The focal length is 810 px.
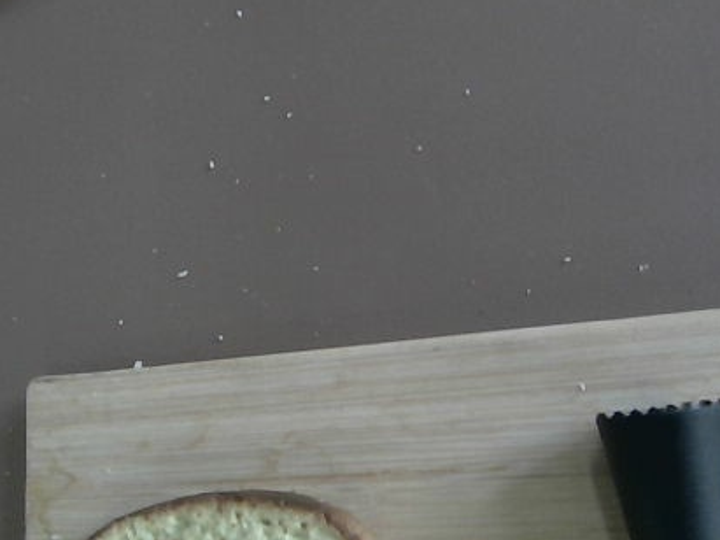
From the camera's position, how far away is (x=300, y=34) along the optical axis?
29.0 cm

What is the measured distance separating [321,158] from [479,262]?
0.218 ft

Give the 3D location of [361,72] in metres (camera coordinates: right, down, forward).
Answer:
(0.001, -0.068, 0.280)

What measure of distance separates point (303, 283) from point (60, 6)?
0.158 metres

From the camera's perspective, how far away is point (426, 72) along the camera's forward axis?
27.3 cm

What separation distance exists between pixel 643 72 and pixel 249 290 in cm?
14.5

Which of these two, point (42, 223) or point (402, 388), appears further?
point (42, 223)

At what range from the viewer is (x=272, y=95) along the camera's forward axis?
289 mm

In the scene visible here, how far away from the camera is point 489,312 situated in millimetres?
251

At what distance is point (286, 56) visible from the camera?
291mm

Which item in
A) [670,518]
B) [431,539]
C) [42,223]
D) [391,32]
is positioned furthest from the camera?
[42,223]

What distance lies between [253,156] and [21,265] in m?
0.100

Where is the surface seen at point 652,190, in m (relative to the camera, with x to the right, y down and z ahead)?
(0.088, -0.024, 0.243)

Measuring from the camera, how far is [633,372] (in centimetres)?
22.8

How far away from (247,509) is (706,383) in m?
0.135

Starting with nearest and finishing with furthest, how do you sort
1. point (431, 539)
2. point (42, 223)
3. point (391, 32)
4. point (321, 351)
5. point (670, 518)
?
1. point (670, 518)
2. point (431, 539)
3. point (321, 351)
4. point (391, 32)
5. point (42, 223)

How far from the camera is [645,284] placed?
23.9cm

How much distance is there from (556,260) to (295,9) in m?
0.131

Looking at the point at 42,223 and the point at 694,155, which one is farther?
the point at 42,223

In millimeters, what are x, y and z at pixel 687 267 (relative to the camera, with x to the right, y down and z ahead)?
(96, -1, 236)

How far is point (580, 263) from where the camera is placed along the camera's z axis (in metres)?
0.245

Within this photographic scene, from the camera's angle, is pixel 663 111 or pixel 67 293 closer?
pixel 663 111

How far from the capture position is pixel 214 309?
11.02 inches
